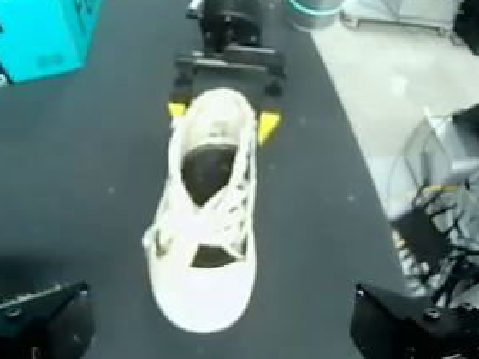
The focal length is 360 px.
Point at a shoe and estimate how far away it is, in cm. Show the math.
Pixel: (201, 240)
Edge pixels: (158, 211), (252, 211)
Size in the image = 252 - 158 = 94 px
Physical size ≈ 8.1 cm
Depth = focal length · physical size / size in the image = 360 · 8.1 / 94 = 31.0 cm
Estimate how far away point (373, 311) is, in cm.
9.0
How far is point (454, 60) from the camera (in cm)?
178.7
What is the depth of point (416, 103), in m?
1.550
